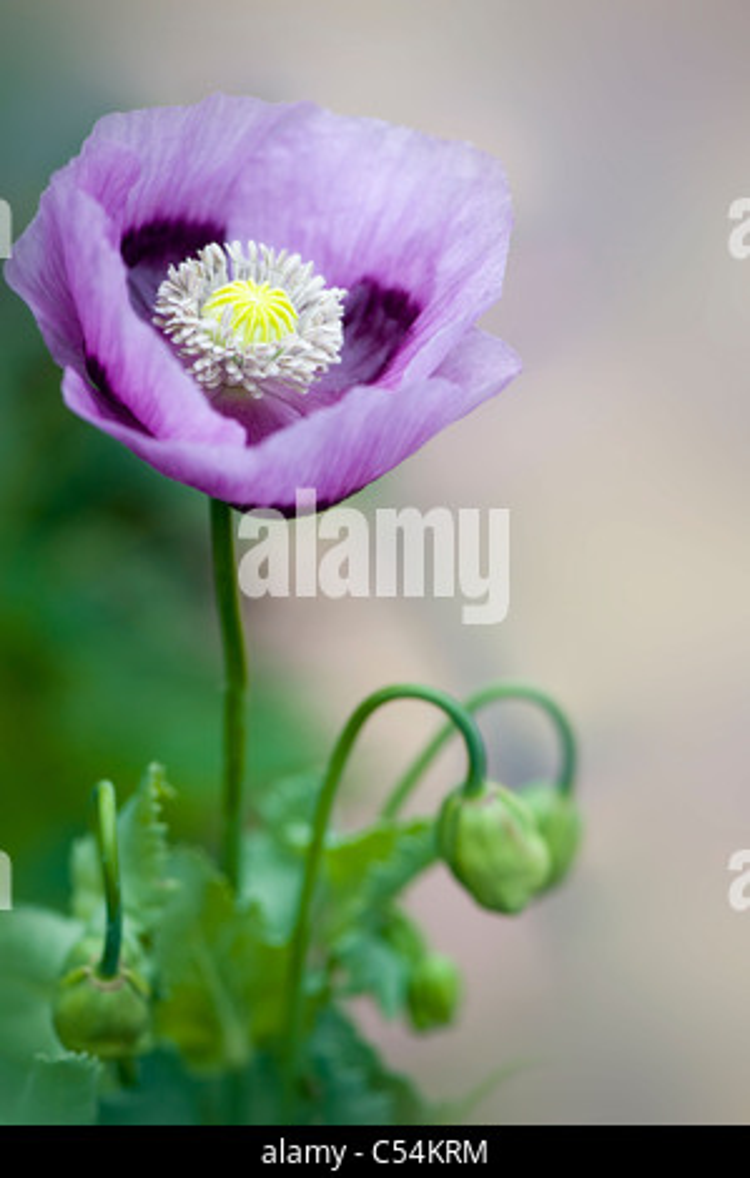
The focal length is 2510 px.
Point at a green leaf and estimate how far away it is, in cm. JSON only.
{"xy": [216, 971], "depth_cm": 44.4}
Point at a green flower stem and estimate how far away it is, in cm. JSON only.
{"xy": [324, 825], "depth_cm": 42.1}
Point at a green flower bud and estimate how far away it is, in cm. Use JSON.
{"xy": [495, 848], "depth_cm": 41.3}
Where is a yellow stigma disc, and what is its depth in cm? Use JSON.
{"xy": [252, 312], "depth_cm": 39.7}
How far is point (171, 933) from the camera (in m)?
0.436
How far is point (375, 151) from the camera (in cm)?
40.9
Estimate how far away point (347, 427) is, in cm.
36.4
